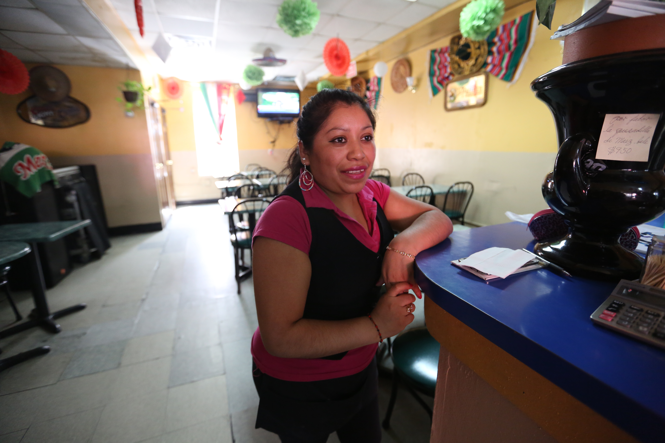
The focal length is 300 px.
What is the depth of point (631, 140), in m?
0.52
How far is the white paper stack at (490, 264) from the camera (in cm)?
62.5
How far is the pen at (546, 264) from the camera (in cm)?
61.2
